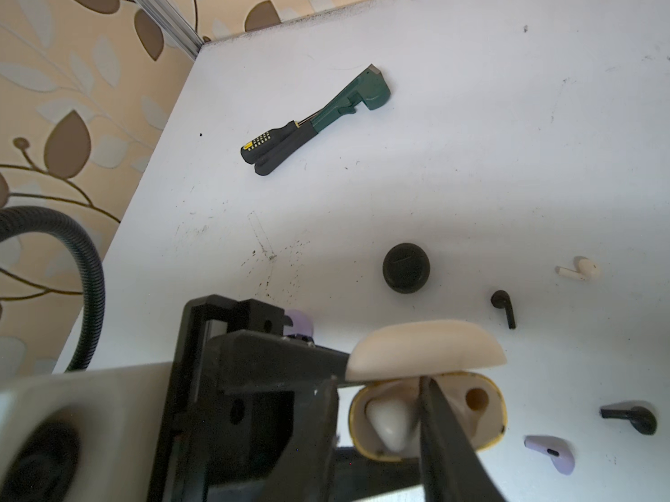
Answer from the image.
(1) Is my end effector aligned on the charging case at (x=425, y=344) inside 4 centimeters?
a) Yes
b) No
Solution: a
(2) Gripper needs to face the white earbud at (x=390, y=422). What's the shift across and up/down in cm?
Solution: Right 0.5 centimeters; down 0.9 centimeters.
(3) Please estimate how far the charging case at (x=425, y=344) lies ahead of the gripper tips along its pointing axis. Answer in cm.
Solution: 0.8 centimeters.
